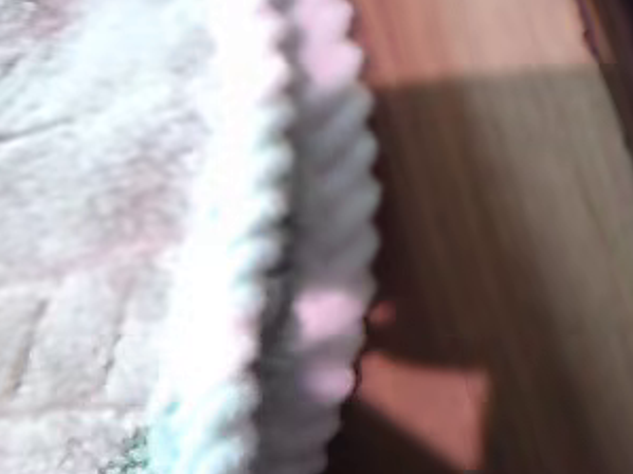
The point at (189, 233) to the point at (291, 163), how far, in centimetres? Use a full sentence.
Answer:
The actual distance between the point at (189, 233) and the point at (291, 163) is close to 2.1 centimeters.
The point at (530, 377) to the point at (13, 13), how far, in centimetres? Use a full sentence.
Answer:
The actual distance between the point at (530, 377) and the point at (13, 13) is close to 9.3 centimeters.
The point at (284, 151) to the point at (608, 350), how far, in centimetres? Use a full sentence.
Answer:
The actual distance between the point at (284, 151) and the point at (608, 350) is close to 4.4 centimeters.
